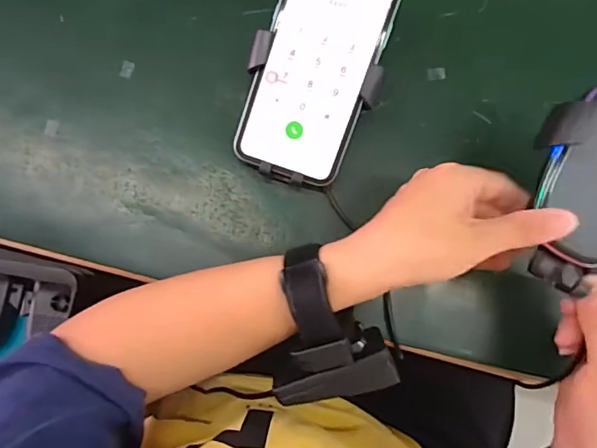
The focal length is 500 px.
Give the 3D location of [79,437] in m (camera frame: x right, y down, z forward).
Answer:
(-0.106, 0.103, 0.233)

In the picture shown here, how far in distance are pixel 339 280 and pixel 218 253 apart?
0.371 feet

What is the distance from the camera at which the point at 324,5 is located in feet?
1.07

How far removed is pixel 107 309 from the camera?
0.985 feet

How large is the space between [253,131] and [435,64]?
0.495 ft

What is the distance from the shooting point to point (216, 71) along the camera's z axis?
0.37 meters

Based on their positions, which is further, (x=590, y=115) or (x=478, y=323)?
(x=478, y=323)

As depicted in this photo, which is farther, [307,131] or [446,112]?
[446,112]

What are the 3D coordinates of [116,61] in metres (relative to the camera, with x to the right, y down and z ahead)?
(-0.138, -0.123, 0.362)

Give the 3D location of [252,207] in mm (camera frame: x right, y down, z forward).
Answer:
(-35, -12, 364)

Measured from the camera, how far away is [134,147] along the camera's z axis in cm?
35.7

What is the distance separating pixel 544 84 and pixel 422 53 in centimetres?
9.0

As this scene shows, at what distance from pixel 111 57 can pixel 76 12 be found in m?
0.04

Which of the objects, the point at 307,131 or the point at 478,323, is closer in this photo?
the point at 307,131

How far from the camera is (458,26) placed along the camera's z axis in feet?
1.26

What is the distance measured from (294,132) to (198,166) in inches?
2.98

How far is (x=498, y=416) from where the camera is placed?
1.738ft

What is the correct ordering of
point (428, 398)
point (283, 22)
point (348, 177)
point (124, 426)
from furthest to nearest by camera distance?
point (428, 398), point (348, 177), point (283, 22), point (124, 426)

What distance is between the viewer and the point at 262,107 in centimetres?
34.1

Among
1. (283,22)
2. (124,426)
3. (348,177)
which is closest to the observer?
(124,426)

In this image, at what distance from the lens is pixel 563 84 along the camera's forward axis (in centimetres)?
37.8

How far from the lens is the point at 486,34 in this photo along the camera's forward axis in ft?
1.26

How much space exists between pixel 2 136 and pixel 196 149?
0.478 feet
